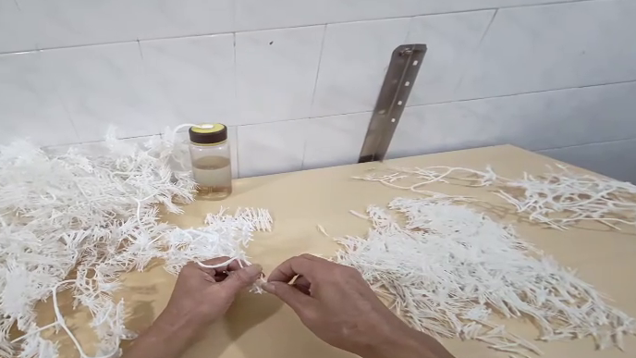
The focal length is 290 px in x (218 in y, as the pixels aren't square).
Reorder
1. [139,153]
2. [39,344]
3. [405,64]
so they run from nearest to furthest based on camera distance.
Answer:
[39,344], [139,153], [405,64]

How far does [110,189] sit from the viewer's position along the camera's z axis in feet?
1.24

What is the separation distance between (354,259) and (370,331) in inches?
7.12

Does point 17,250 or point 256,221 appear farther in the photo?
point 256,221

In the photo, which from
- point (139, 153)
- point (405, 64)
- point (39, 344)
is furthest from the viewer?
point (405, 64)

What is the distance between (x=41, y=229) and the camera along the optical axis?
27.6cm

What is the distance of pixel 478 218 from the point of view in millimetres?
581

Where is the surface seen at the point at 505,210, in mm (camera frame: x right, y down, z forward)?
(286, 72, 648)

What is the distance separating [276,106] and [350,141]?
0.21 metres

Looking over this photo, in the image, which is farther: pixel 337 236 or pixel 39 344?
pixel 337 236

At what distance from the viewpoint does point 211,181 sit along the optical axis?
52.1 cm

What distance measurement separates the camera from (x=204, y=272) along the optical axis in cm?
30.9

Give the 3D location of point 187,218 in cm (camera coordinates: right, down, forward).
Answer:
(-21.8, 9.3, 47.7)

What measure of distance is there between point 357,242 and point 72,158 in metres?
0.49

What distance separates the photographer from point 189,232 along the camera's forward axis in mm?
340

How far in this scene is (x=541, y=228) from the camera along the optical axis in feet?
2.05

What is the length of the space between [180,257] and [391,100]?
0.55 meters

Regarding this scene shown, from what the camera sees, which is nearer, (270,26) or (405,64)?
(270,26)

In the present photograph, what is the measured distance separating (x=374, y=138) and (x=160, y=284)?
0.57m

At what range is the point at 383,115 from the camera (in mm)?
690

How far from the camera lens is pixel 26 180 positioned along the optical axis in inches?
10.58

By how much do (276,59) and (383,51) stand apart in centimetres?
18.6

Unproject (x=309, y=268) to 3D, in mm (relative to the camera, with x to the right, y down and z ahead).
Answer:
(-9, 119, 311)
